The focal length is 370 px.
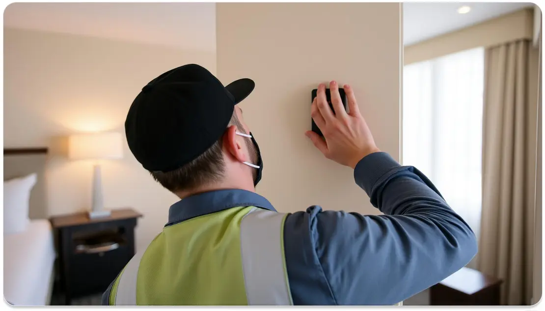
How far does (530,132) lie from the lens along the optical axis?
8.33 feet

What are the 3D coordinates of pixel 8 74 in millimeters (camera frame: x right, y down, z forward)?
(-1967, -605, 2783)

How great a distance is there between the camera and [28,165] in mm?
2828

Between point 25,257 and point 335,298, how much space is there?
7.01 ft

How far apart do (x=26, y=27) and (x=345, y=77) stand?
2896 millimetres

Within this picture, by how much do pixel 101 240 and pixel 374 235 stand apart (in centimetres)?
292

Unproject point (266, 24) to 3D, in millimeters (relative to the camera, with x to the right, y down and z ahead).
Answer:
(-13, -272, 781)

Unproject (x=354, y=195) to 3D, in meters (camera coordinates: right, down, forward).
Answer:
(0.17, 0.08, 0.79)

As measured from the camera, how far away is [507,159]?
2646mm

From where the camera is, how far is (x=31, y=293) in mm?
1788

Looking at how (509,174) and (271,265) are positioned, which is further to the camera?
(509,174)

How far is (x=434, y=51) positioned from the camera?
3.11 metres

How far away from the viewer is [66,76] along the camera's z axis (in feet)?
9.75

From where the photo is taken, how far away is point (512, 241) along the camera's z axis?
2645mm

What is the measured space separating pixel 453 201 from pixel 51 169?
327 centimetres

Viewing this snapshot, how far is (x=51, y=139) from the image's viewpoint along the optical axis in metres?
2.97

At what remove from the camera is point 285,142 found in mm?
812

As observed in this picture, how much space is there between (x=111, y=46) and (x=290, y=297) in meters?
3.15

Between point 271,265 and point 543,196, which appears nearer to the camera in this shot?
point 271,265

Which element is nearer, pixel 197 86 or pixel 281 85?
pixel 197 86

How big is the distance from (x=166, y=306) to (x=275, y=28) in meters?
0.56

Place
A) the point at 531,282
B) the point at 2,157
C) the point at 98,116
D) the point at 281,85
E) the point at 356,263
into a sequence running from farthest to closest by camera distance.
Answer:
the point at 98,116, the point at 531,282, the point at 281,85, the point at 2,157, the point at 356,263

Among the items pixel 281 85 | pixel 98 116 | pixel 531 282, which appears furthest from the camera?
pixel 98 116
